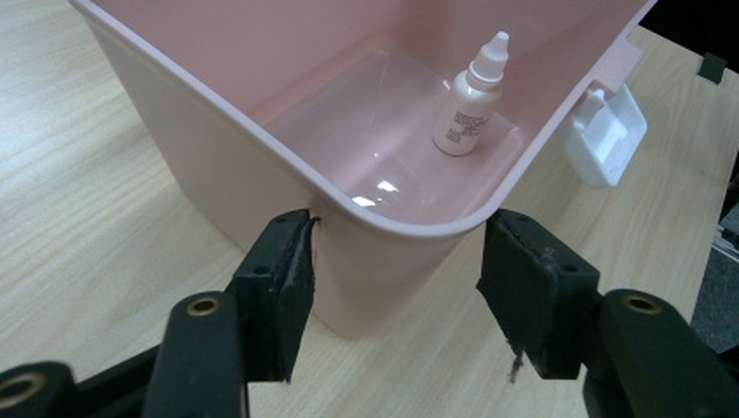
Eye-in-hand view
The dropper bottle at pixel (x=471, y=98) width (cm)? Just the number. 2.8
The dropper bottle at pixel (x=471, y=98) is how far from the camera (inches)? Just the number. 8.8
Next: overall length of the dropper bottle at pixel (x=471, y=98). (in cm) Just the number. 8.3
